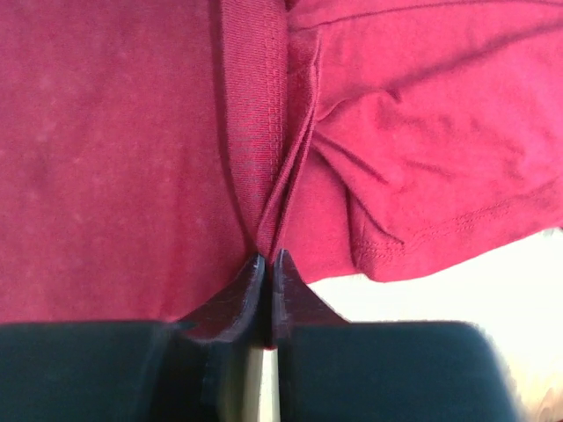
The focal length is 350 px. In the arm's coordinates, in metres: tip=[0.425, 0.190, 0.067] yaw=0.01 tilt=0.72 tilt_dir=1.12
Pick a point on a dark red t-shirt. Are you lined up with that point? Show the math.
Dark red t-shirt: at (114, 158)
Spot straight below the gripper: (257, 244)
Error right in the picture ≈ -0.059 m
Error up in the picture ≈ 0.044 m
Picture right, in the arm's axes = (cos(yaw), sin(yaw)) = (cos(0.01), sin(0.01)) = (1.000, 0.010)
Picture up, in the arm's axes = (-sin(yaw), cos(yaw)) = (-0.010, 1.000)
Move = error right · picture right + error up · picture up = -0.059 · (1.000, 0.010) + 0.044 · (-0.010, 1.000) = (-0.059, 0.043) m
Target = tip + move = (0.425, 0.190) + (-0.059, 0.043) = (0.366, 0.233) m
Distance to move = √((-0.059)² + 0.043²) = 0.073 m
Lined up (within 0.02 m)? 0.073 ≥ 0.02, so no
